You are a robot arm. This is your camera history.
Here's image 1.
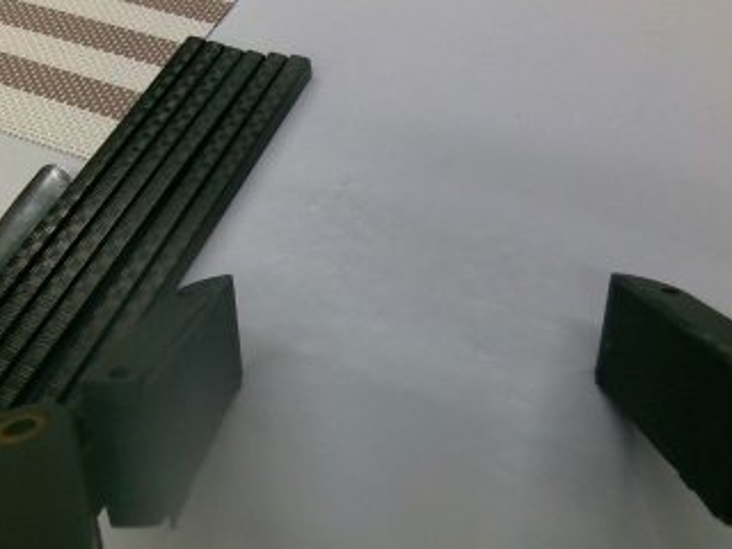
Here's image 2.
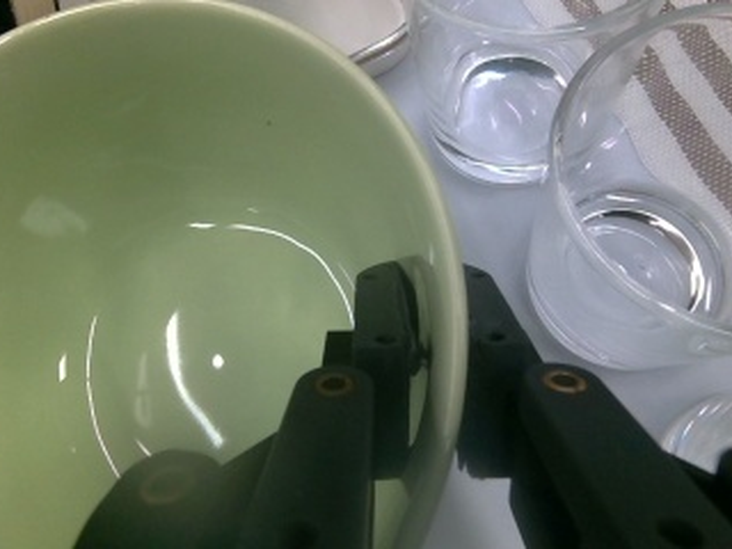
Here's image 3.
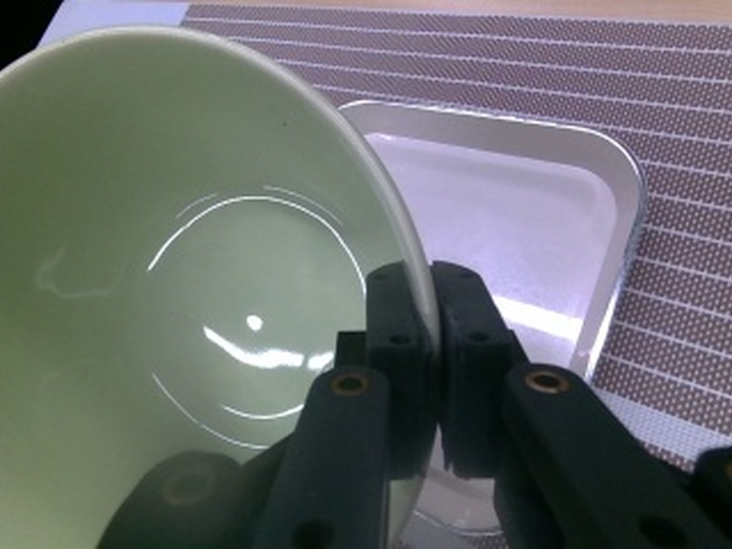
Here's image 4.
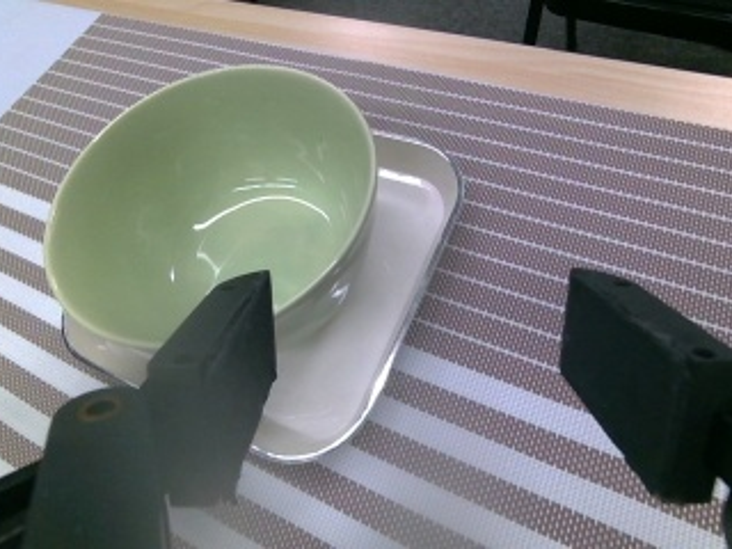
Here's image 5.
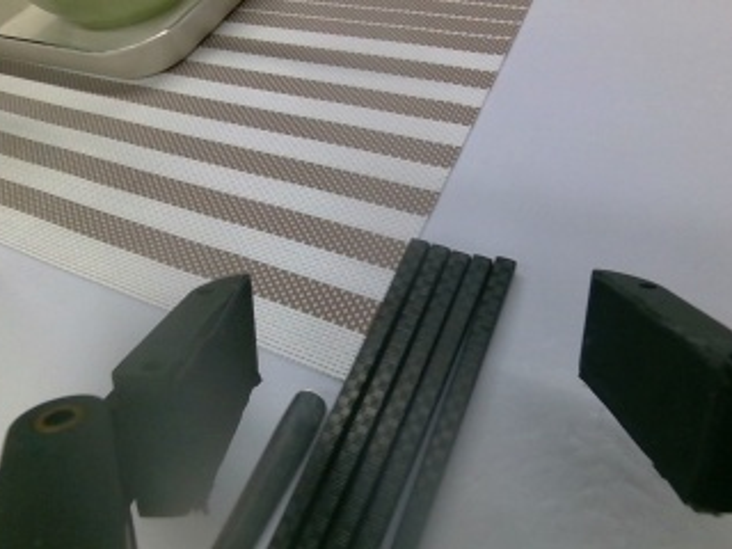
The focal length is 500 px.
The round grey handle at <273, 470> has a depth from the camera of 12.2 centimeters.
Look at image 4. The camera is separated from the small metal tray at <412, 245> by 22.5 centimeters.
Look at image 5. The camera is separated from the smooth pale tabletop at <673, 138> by 16.5 centimeters.
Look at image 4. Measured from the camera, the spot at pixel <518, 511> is 17.1 centimeters away.
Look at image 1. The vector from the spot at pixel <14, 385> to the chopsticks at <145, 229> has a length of 4.1 centimeters.
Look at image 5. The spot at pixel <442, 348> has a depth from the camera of 13.0 centimeters.
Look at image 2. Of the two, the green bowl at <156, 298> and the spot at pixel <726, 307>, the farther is the green bowl at <156, 298>.
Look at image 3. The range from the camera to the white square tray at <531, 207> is 20.1 centimeters.
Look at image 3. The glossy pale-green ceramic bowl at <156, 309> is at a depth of 18.3 centimeters.
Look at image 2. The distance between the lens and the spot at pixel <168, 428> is 18.1 centimeters.
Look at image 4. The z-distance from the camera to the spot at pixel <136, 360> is 21.5 centimeters.
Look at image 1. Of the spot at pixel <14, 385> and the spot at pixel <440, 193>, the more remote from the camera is the spot at pixel <440, 193>.
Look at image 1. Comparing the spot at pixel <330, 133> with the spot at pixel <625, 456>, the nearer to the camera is the spot at pixel <625, 456>.
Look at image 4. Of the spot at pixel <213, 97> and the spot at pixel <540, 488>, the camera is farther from the spot at pixel <213, 97>.
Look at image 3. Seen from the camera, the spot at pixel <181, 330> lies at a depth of 18.3 centimeters.
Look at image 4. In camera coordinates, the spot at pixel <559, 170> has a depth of 23.3 centimeters.
